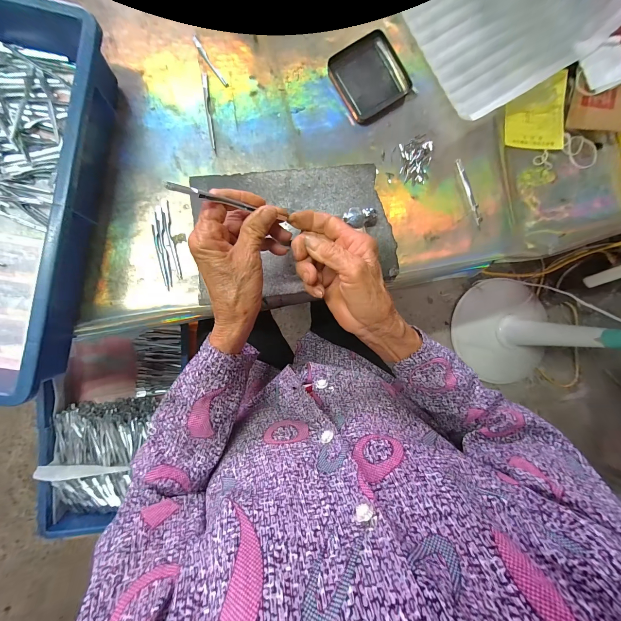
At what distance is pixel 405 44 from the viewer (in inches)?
16.47

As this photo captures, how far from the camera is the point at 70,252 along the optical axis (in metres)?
0.32

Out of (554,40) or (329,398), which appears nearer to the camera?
(329,398)

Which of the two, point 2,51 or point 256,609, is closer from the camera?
point 256,609

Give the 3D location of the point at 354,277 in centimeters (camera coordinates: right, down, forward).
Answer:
(3.6, -2.7, 22.5)

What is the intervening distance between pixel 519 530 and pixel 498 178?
1.570ft

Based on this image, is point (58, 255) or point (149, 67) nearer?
point (58, 255)

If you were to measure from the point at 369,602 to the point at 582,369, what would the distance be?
4.760 ft

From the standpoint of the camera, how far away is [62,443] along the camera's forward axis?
1.924ft

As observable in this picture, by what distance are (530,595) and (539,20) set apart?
0.76 meters

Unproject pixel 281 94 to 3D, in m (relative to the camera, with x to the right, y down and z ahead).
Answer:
(-0.042, -0.315, 0.404)

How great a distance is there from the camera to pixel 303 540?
0.553 feet

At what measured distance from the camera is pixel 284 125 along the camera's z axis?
0.40 meters

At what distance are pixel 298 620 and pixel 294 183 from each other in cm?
37.2

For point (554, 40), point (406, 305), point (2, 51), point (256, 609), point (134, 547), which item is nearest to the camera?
point (256, 609)

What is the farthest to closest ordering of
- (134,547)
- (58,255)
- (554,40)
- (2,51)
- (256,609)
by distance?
(554,40) → (2,51) → (58,255) → (134,547) → (256,609)

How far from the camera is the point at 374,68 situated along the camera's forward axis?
1.369ft

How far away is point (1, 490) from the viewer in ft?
2.91

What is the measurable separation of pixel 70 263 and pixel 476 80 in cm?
62.8

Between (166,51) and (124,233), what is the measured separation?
265mm

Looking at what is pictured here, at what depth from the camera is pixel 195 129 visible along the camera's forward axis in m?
0.39

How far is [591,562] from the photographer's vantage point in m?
0.14

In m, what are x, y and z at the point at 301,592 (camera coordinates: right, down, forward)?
(-0.005, 0.148, 0.145)
